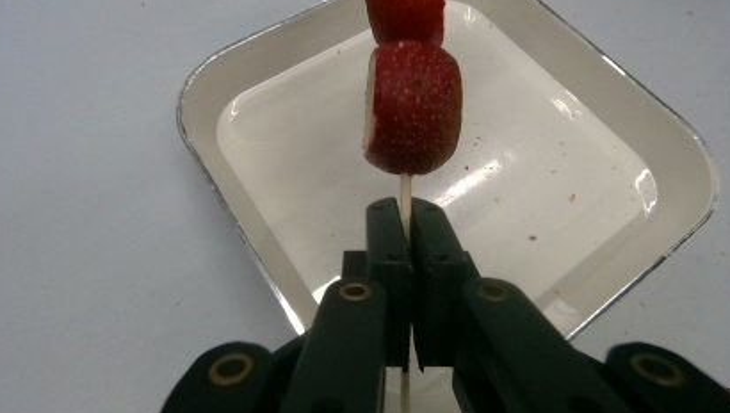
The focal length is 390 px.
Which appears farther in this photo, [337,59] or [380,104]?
[337,59]

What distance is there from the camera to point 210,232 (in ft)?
0.449

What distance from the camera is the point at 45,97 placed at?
0.158 meters

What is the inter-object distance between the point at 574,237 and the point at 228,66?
143 millimetres

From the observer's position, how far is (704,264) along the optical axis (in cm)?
13.8

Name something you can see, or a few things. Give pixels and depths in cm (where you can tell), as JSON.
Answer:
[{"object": "thin wooden skewer", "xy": [406, 193]}, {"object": "tray", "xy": [609, 173], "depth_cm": 14.9}]

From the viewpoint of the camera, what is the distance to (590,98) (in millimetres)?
158

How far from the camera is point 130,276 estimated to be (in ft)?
0.426

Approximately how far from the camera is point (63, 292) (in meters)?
0.127

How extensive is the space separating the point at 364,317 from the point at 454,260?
0.023m

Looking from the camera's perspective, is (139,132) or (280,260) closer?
(280,260)

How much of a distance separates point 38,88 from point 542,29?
0.213 meters

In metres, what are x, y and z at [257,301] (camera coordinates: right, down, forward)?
(-0.036, 0.032, 0.128)

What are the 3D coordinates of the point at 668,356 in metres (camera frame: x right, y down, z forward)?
(0.044, 0.022, 0.056)

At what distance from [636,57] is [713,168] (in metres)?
0.071

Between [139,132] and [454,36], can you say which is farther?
[454,36]

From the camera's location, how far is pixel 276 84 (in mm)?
160

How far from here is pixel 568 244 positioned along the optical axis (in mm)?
136
